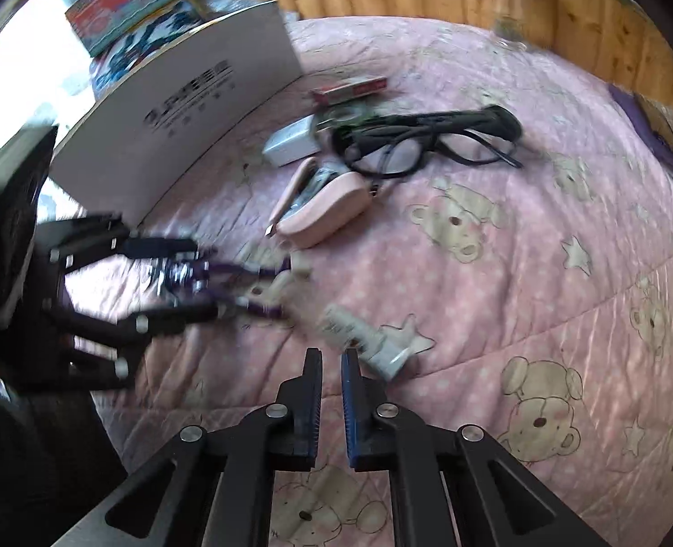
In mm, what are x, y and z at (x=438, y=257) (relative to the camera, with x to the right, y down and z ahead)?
(57, -9, 149)

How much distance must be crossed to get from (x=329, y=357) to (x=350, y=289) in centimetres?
3.8

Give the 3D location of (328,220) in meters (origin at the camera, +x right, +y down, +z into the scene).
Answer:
(-0.004, -0.030, 0.157)

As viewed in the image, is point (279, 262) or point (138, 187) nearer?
point (279, 262)

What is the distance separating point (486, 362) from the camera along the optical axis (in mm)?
118

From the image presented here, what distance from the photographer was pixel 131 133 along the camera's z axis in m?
0.174

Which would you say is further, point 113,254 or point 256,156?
point 256,156

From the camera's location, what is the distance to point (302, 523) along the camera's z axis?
3.79 inches

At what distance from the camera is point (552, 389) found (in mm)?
101

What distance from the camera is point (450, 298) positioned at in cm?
13.7

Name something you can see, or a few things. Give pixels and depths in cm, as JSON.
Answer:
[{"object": "small white tube", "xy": [366, 339], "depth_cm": 12.9}]

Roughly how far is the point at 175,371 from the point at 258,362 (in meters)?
0.062

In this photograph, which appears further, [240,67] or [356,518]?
[240,67]

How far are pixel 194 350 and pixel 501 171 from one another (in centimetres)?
24.2

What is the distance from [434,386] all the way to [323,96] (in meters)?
0.244

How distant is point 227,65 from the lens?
0.689 ft

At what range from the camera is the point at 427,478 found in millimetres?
50

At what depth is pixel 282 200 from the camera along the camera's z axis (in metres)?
0.165
